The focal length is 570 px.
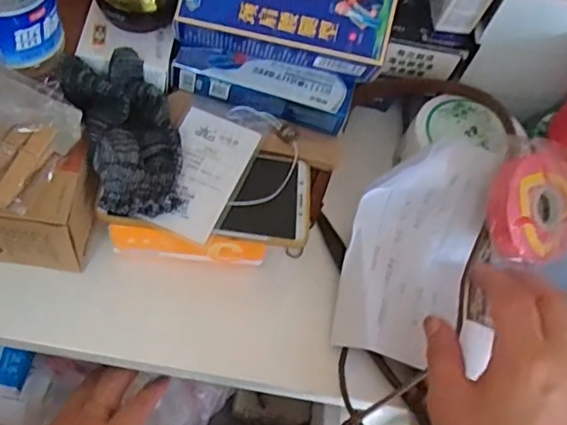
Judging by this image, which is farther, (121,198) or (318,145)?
(318,145)

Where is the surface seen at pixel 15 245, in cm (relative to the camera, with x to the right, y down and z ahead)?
(-19.5, 2.3, 39.2)

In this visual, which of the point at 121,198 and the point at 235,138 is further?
the point at 235,138

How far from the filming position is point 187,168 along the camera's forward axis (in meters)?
0.413

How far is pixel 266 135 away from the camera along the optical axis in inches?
17.60

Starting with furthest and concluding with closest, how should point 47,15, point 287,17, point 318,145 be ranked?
1. point 318,145
2. point 287,17
3. point 47,15

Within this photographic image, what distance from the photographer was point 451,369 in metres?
0.332

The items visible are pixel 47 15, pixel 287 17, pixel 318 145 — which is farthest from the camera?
pixel 318 145

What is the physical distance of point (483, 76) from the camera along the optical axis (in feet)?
1.709

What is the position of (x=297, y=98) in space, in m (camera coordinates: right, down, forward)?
(0.008, -0.086, 0.444)

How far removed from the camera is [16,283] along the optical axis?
1.340 feet

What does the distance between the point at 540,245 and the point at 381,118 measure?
7.50 inches

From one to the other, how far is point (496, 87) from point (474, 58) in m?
0.041

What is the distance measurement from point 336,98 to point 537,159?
15.0cm

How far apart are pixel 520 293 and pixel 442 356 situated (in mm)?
54

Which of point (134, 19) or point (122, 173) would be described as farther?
point (134, 19)

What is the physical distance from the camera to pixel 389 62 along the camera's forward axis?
1.674 ft

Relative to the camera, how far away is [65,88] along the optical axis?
1.353 feet

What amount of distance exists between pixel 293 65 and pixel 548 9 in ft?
0.644

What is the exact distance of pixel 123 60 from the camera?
0.416 m

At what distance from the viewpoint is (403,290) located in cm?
45.0

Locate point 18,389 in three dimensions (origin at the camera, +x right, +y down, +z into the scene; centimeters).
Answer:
(-24.0, 16.1, 48.4)

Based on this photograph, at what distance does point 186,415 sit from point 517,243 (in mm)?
297
